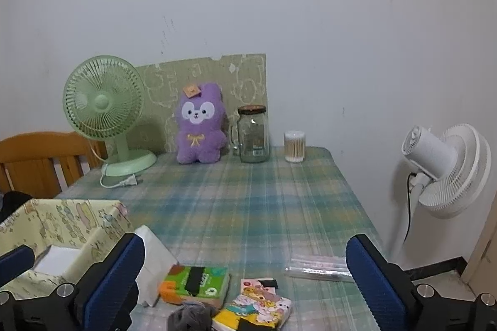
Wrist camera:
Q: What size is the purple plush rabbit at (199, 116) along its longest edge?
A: I'd guess 220 mm.
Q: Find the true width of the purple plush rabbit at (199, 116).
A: roughly 117 mm
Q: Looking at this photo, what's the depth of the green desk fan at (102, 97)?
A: Close to 520 mm.
